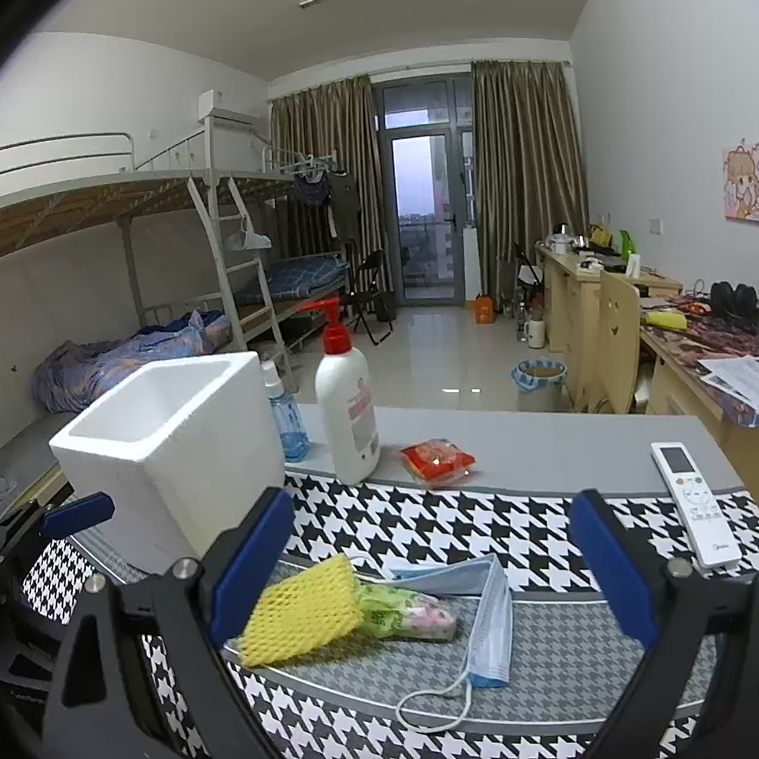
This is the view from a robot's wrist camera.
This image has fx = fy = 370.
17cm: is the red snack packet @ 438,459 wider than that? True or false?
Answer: false
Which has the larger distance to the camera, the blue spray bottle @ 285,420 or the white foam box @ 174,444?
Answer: blue spray bottle
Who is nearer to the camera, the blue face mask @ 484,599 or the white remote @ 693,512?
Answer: blue face mask
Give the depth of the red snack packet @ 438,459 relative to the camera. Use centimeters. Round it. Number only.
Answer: 38
